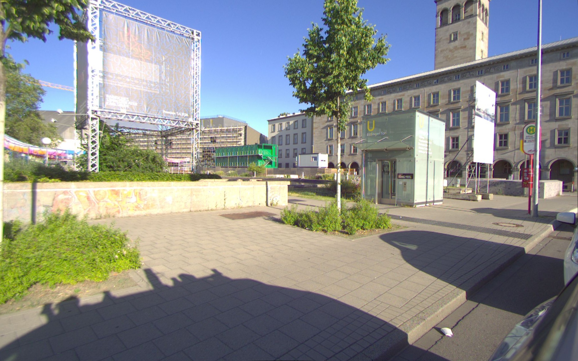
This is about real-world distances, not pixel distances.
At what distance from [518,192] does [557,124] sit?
29.3 m

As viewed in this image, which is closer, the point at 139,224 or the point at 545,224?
the point at 139,224

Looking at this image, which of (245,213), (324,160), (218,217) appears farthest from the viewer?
(324,160)

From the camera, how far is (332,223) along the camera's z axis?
721 centimetres

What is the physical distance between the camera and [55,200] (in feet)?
23.6

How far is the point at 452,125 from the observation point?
53325 mm

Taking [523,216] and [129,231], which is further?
[523,216]

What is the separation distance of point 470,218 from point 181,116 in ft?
45.4

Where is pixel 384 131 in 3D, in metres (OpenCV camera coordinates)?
(4.76, -2.11, 14.32)

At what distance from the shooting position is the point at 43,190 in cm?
702

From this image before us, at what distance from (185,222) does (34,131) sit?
71.5 meters

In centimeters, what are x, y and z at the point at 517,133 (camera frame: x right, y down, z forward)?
(3610, -660, 4648)

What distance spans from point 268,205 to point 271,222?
3.45 metres

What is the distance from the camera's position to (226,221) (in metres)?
7.85

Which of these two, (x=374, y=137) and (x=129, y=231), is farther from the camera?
(x=374, y=137)

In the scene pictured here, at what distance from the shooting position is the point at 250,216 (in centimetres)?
876

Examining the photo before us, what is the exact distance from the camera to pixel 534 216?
1037cm

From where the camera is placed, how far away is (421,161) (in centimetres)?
1346

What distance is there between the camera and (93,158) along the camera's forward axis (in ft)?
44.1

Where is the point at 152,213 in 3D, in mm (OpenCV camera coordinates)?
(-3817, 1018, 8613)

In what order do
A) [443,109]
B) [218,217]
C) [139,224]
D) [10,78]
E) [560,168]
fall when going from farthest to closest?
[443,109], [560,168], [218,217], [139,224], [10,78]

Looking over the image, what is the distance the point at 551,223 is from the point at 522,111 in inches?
1886

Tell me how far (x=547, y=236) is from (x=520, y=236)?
131 centimetres
